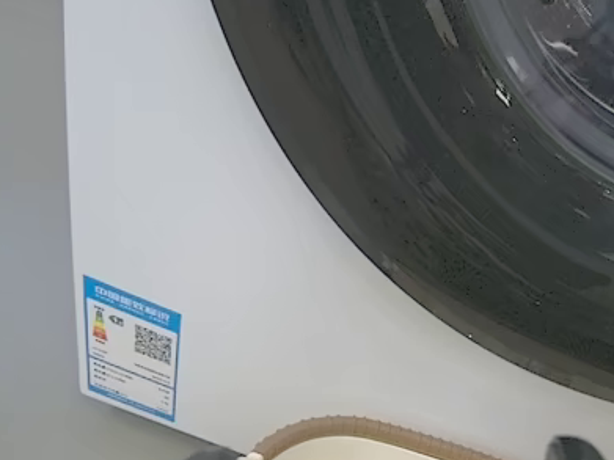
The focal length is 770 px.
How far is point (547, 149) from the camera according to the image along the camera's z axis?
0.34 metres

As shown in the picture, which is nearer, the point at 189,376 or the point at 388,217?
the point at 388,217

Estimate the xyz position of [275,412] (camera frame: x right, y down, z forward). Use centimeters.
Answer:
(-2.2, 12.0, 50.3)

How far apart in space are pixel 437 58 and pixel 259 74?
2.93 inches

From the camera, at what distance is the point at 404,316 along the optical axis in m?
0.42

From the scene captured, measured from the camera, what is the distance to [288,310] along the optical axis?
0.45 m

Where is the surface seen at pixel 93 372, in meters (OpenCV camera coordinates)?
(-0.149, 0.101, 0.551)

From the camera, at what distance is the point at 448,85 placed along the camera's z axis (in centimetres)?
33.2

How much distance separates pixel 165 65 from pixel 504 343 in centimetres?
20.9

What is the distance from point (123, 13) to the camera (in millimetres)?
379

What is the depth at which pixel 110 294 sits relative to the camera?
0.50 meters

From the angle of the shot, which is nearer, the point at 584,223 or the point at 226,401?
the point at 584,223

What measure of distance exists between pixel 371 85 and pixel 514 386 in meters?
0.19

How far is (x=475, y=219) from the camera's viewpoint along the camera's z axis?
1.112 ft

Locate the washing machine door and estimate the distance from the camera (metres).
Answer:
(511, 300), 0.348 metres

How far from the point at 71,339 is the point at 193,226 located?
0.780 feet

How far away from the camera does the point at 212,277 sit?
0.45 meters
